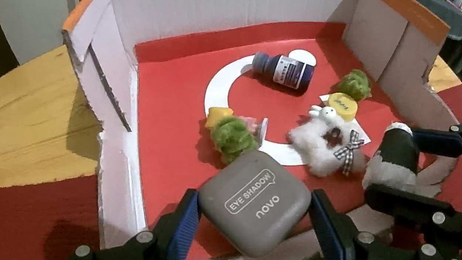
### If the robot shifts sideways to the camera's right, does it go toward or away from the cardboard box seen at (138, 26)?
away from

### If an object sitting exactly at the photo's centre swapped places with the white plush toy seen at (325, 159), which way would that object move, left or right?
right

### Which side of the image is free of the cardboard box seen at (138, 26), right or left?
right

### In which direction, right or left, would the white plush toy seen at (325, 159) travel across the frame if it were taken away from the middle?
right

